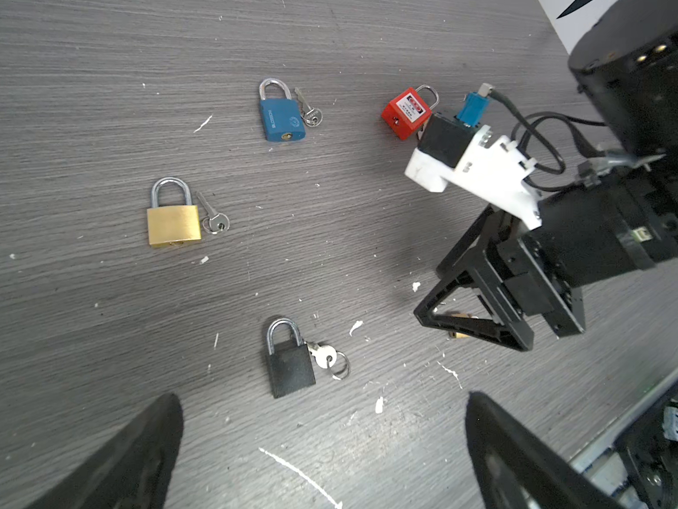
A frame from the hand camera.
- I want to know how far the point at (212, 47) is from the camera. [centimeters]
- Approximately 27.4 cm.
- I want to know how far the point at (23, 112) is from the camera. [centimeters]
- Approximately 19.8 cm.
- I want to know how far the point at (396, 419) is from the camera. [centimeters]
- Approximately 24.8 cm.
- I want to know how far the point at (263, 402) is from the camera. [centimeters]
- Approximately 21.2 cm.
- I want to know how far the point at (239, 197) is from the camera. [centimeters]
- Approximately 24.5 cm.
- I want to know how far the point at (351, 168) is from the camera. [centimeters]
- Approximately 29.9 cm.
